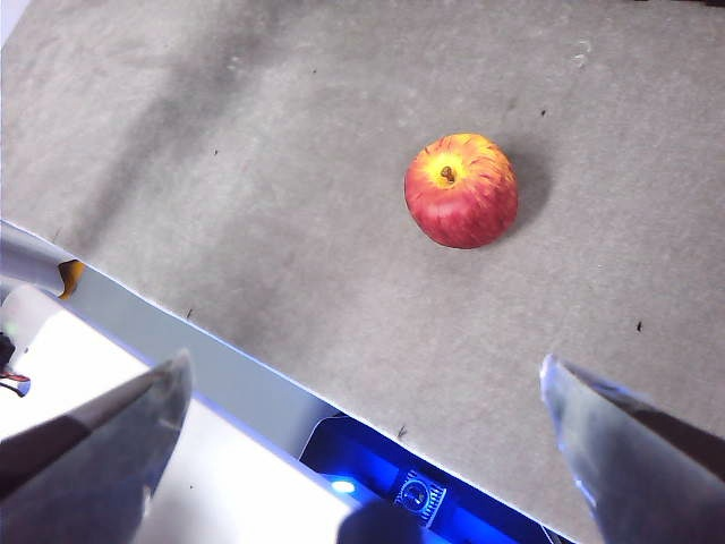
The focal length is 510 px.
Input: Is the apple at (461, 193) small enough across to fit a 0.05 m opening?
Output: no
